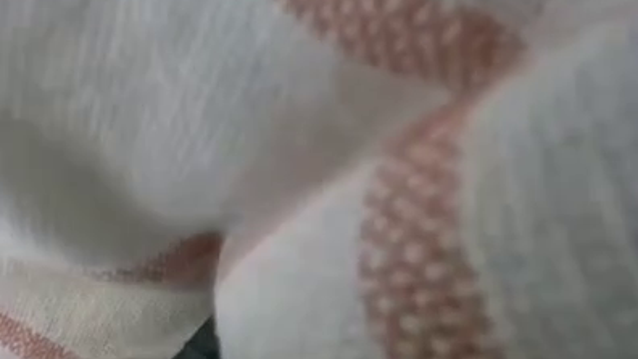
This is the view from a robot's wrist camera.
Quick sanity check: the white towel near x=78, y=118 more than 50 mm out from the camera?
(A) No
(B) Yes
B
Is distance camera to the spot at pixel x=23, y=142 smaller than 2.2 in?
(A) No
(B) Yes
A
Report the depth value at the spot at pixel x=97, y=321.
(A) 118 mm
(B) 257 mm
A
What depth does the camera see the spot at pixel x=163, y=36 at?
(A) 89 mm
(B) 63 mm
A
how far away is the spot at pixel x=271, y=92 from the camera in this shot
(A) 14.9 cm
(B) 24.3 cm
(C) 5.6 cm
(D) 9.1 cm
D
